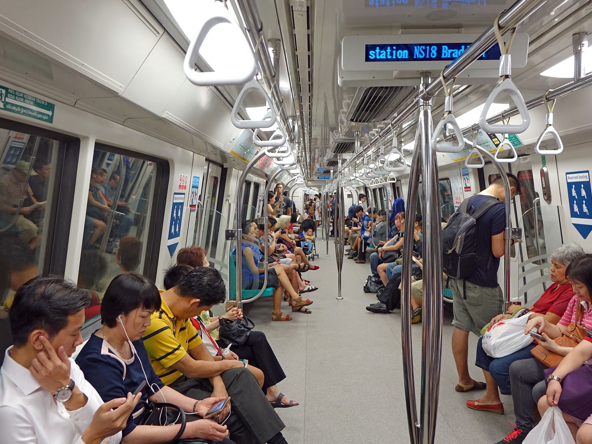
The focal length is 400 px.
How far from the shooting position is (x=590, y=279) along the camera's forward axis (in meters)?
2.48

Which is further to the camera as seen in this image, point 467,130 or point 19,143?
point 467,130

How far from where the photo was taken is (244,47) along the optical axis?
3.59ft

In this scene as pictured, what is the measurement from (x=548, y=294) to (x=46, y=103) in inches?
149

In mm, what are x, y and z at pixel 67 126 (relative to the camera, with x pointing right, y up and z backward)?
(-1450, 609, -2549)

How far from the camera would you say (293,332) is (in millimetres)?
5240

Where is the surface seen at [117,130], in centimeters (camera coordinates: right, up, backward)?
(-139, 72, -312)

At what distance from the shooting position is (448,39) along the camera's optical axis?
205cm

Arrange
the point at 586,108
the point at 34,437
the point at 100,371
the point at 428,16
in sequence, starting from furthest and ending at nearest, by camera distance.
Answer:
the point at 586,108, the point at 428,16, the point at 100,371, the point at 34,437

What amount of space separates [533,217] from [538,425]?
2.87m

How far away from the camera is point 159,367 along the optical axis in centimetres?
237

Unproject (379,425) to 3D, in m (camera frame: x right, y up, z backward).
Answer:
(0.65, -1.57, -3.05)

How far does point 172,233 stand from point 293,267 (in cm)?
266

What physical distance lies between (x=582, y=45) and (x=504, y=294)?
2.20 m

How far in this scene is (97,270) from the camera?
11.3 feet

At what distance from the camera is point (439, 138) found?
552cm

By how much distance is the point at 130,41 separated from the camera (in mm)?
2224

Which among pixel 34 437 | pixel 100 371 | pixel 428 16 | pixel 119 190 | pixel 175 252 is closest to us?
pixel 34 437

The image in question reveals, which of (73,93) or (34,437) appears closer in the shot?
(34,437)

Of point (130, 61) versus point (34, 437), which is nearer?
point (34, 437)

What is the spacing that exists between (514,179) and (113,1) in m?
3.41

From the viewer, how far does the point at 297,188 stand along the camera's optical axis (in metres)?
24.4

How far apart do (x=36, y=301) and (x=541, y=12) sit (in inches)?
112
